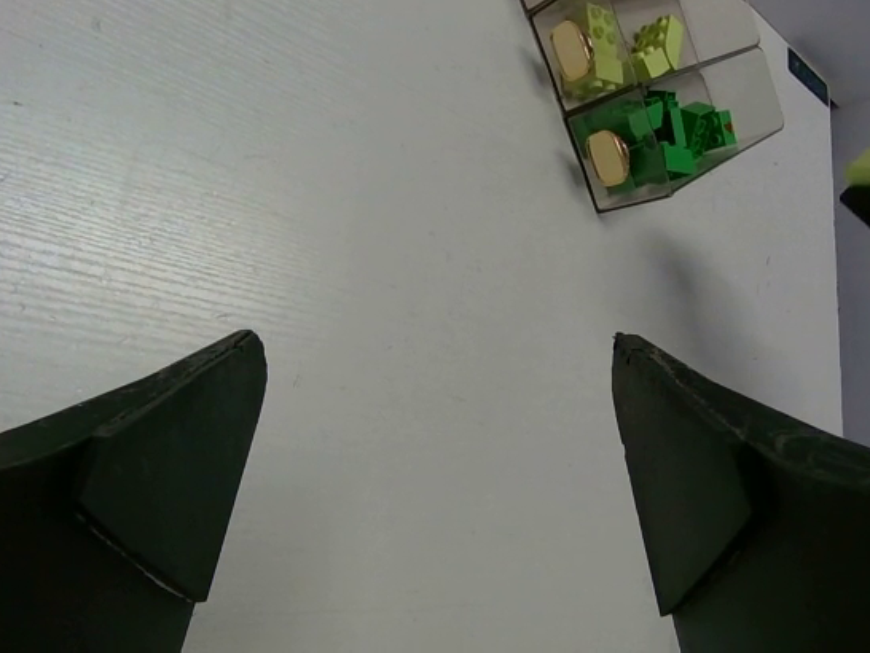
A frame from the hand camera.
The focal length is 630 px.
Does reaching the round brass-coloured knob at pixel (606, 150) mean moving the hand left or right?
right

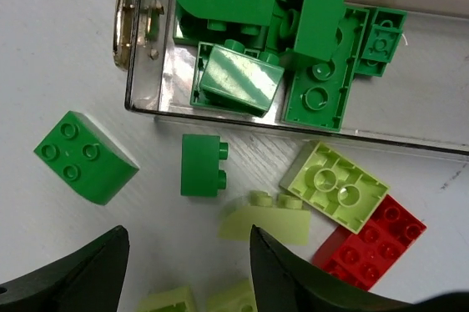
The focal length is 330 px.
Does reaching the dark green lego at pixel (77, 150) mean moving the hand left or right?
left

